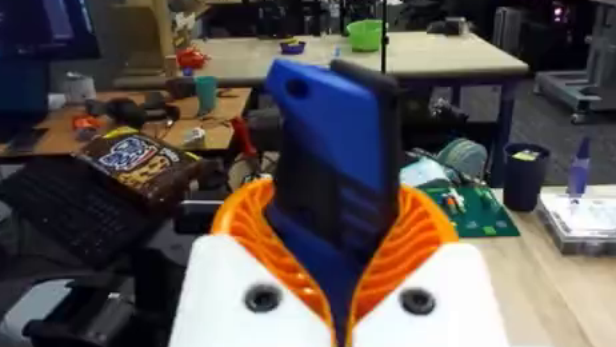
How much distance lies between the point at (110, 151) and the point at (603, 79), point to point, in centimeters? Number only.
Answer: 476.3
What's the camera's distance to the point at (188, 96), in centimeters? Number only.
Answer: 205.9
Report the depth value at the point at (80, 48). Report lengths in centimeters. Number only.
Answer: 184.9
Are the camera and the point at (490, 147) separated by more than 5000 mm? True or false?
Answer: False.
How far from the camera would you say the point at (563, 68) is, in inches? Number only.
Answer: 218.2
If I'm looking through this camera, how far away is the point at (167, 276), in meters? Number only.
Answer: 0.312
